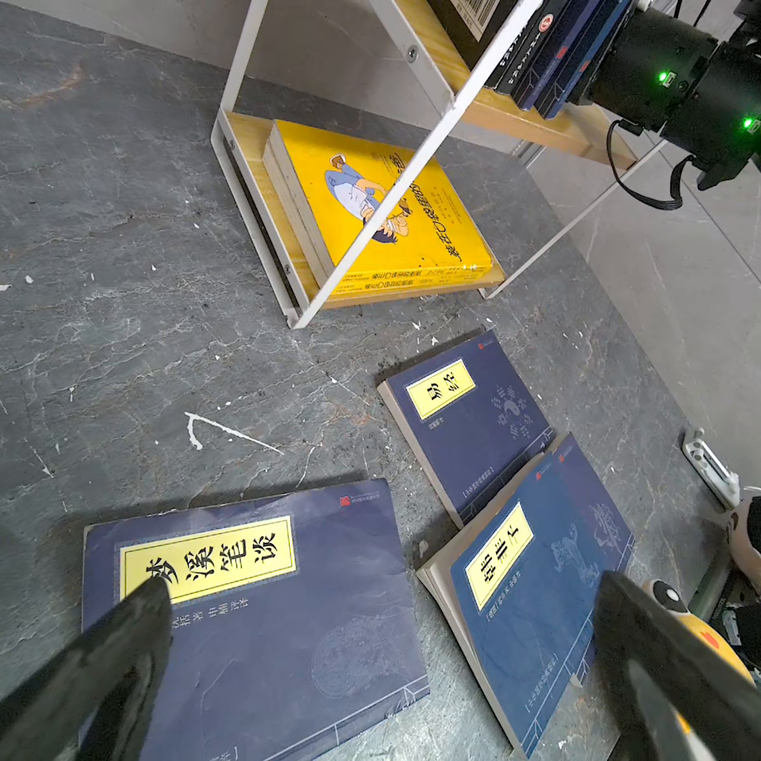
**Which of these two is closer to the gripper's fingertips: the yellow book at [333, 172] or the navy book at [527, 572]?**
navy book

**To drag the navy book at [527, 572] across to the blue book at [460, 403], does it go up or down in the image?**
up

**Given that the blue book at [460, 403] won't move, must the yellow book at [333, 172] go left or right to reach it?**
right

